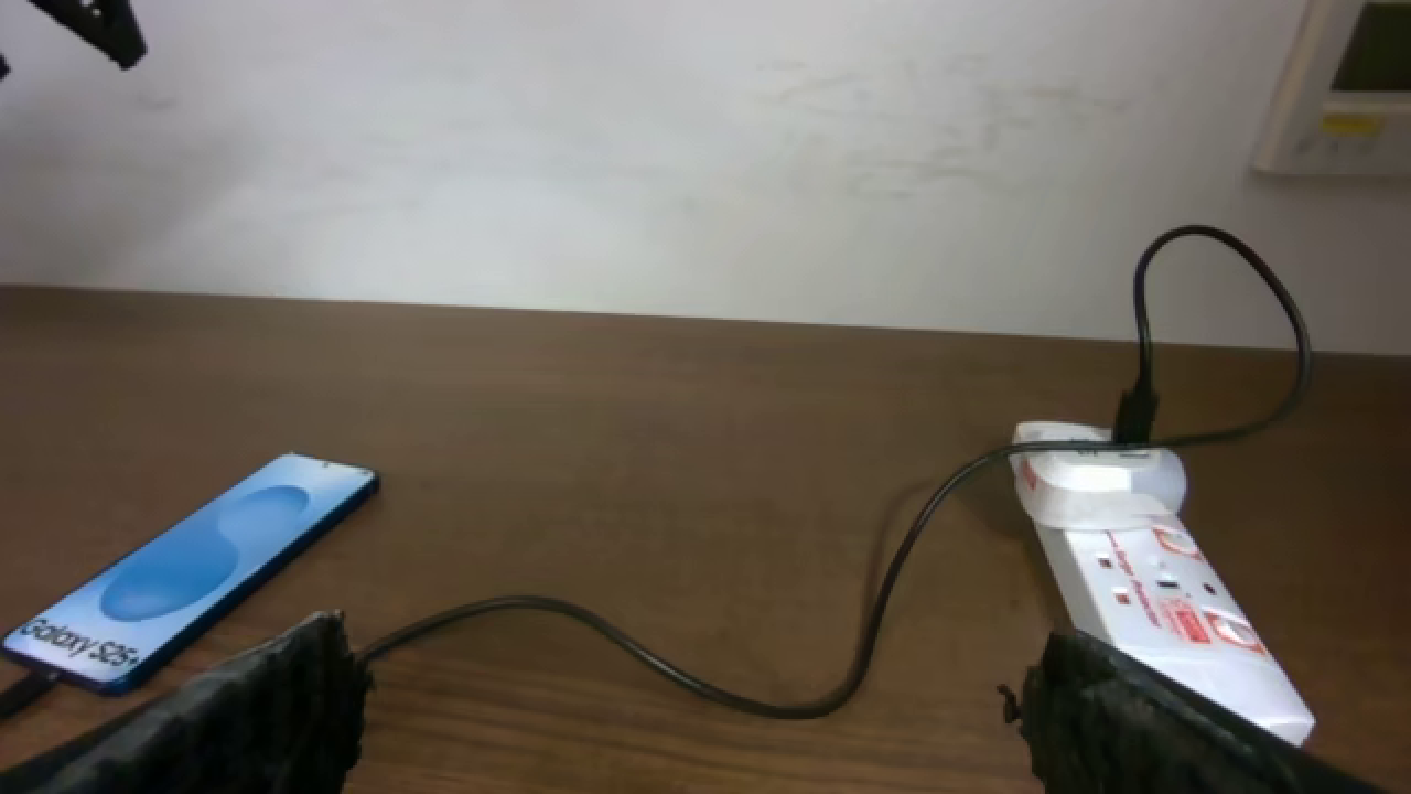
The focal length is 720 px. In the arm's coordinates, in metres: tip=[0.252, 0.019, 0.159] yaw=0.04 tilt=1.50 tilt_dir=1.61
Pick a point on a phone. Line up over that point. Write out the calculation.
Phone: at (100, 640)
Going straight down, the gripper lands: below the image
Gap right in the image ≈ -0.258 m
Gap up in the image ≈ 0.145 m
Image right, in the arm's axes = (cos(yaw), sin(yaw)) = (cos(0.04), sin(0.04)) = (0.999, 0.040)
Image up, in the arm's axes = (-sin(yaw), cos(yaw)) = (-0.040, 0.999)
Move = gap right * image right + gap up * image up = -0.258 * (0.999, 0.040) + 0.145 * (-0.040, 0.999) = (-0.264, 0.135) m
Goal = tip + move = (0.252, 0.019) + (-0.264, 0.135) = (-0.012, 0.154) m
Distance to move = sqrt((-0.264)^2 + 0.135^2) = 0.297 m
Lined up already (within 0.02 m)? 0.297 >= 0.02, so no
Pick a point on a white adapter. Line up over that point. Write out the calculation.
White adapter: at (1149, 598)
Going straight down, the gripper lands: below the image
Gap right in the image ≈ 0.188 m
Gap up in the image ≈ 0.157 m
Image right, in the arm's axes = (cos(yaw), sin(yaw)) = (cos(0.04), sin(0.04)) = (0.999, 0.040)
Image up, in the arm's axes = (-sin(yaw), cos(yaw)) = (-0.040, 0.999)
Move = gap right * image right + gap up * image up = 0.188 * (0.999, 0.040) + 0.157 * (-0.040, 0.999) = (0.182, 0.164) m
Goal = tip + move = (0.252, 0.019) + (0.182, 0.164) = (0.434, 0.183) m
Distance to move = sqrt(0.182^2 + 0.164^2) = 0.245 m
Lined up already (within 0.02 m)? 0.245 >= 0.02, so no
